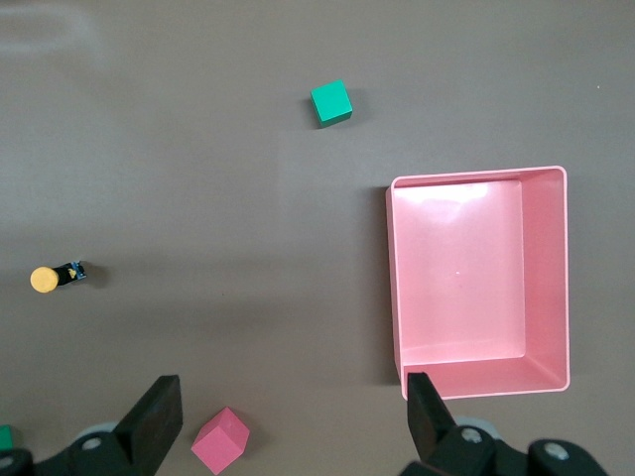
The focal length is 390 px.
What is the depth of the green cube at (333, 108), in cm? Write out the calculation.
Actual span ≈ 5.4 cm
Edges: (325, 85), (338, 121)
Span in the image = √((338 − 325)² + (121 − 85)²) = 38 px
Depth = focal length × actual span ÷ span in the image = 390 × 5.4 ÷ 38 = 55.4 cm
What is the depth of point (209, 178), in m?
0.625
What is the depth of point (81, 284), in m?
0.643
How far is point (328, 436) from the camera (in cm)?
66.5
